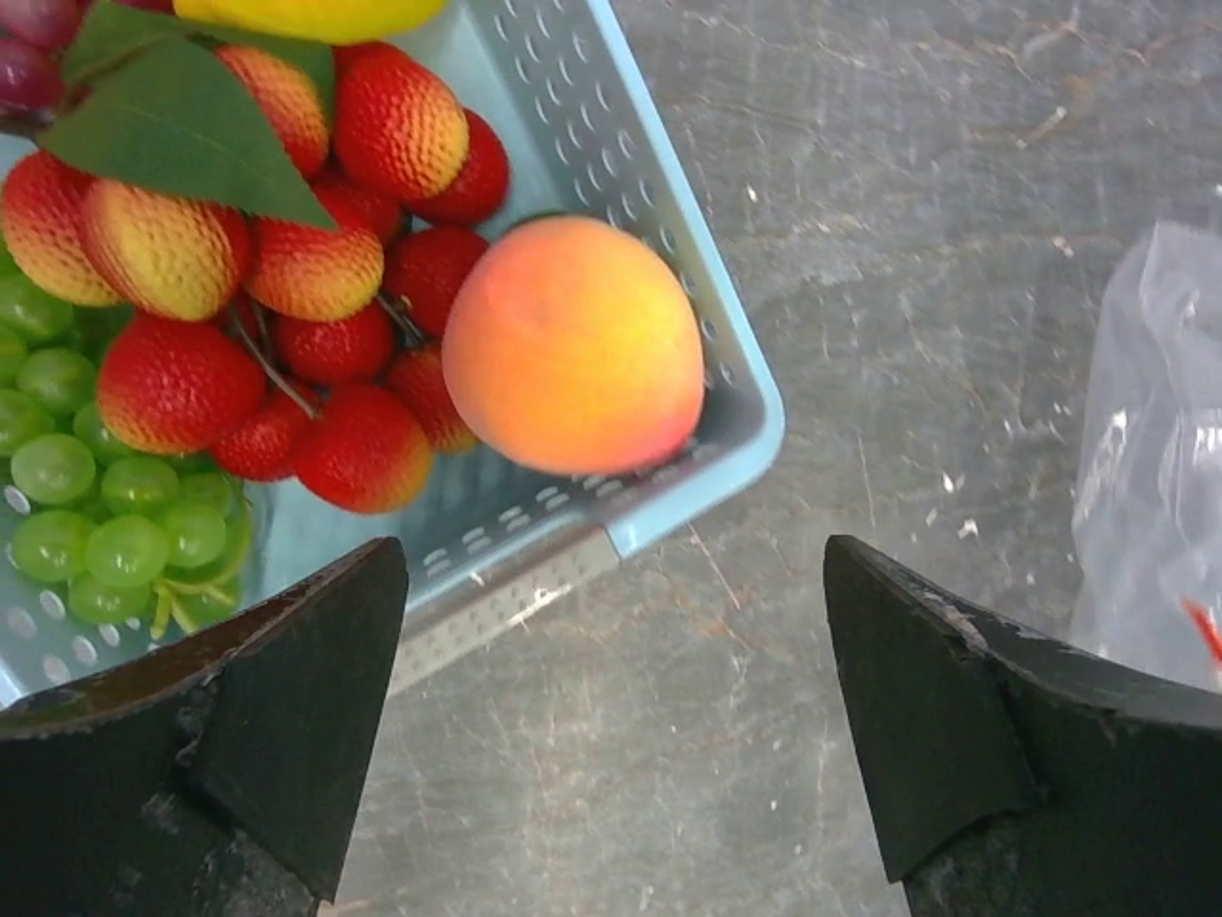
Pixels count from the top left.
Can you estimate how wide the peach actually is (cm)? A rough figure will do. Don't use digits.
Seven centimetres.

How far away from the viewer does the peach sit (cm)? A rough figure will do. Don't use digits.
Nineteen centimetres.

